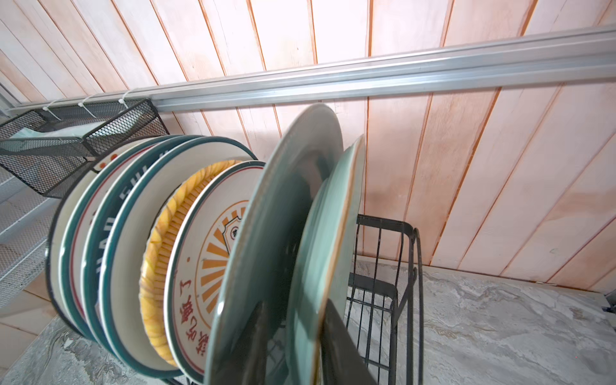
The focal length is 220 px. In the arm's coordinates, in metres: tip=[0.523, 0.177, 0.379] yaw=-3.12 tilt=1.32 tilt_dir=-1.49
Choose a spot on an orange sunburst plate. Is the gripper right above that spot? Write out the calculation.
Orange sunburst plate: pixel (206, 260)
Spot straight below the gripper: (290, 311)
Gap right in the picture: about -0.075 m
Gap up in the picture: about 0.055 m
Picture right, in the arm's axes = (cos(yaw), sin(yaw)) = (cos(-3.12), sin(-3.12)) = (-1.000, -0.022)
Picture up, in the arm's axes = (-sin(yaw), cos(yaw)) = (0.022, -1.000)
Move = gap right * picture right + gap up * picture up = -0.075 * (-1.000, -0.022) + 0.055 * (0.022, -1.000) = (0.076, -0.053) m
Target = tip + move = (0.523, 0.177) + (0.076, -0.053) = (0.599, 0.124) m
Length of the move = sqrt(0.076^2 + (-0.053)^2) = 0.093 m
Lined up (within 0.02 m)? 0.093 >= 0.02, so no
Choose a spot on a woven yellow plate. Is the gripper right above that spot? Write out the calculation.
Woven yellow plate: pixel (163, 249)
Spot straight below the gripper: (290, 311)
Gap right in the picture: about -0.092 m
Gap up in the picture: about 0.049 m
Picture right, in the arm's axes = (cos(yaw), sin(yaw)) = (cos(-3.12), sin(-3.12)) = (-1.000, -0.022)
Picture up, in the arm's axes = (-sin(yaw), cos(yaw)) = (0.022, -1.000)
Move = gap right * picture right + gap up * picture up = -0.092 * (-1.000, -0.022) + 0.049 * (0.022, -1.000) = (0.093, -0.047) m
Target = tip + move = (0.523, 0.177) + (0.093, -0.047) = (0.616, 0.130) m
Length of the move = sqrt(0.093^2 + (-0.047)^2) = 0.104 m
Lined up (within 0.02 m)? 0.104 >= 0.02, so no
